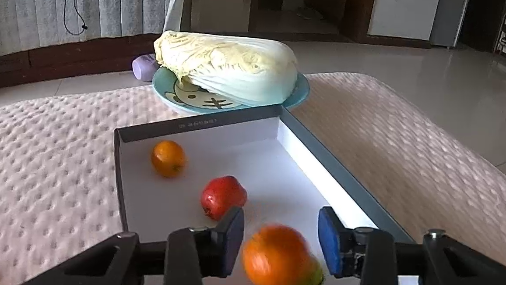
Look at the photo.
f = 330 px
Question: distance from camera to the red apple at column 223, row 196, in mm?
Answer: Around 240 millimetres.

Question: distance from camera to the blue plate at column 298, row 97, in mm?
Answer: Around 404 millimetres.

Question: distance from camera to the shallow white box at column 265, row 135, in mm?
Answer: Around 357 millimetres.

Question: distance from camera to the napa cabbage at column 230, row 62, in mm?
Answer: Around 381 millimetres.

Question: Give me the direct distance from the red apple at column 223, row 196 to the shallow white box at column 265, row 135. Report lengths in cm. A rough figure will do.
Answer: 13 centimetres or so.

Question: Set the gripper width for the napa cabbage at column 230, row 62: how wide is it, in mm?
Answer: Close to 75 millimetres.

